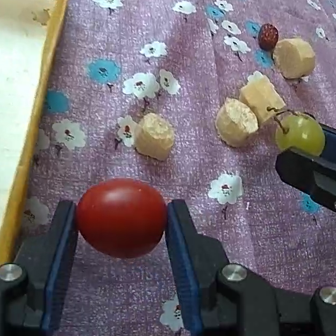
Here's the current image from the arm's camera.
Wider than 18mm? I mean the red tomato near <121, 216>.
Yes
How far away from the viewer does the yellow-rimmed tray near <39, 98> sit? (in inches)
Roughly 5.9in
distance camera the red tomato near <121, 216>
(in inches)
Roughly 4.2in
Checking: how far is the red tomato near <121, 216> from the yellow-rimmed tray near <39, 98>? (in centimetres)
Roughly 7.2cm
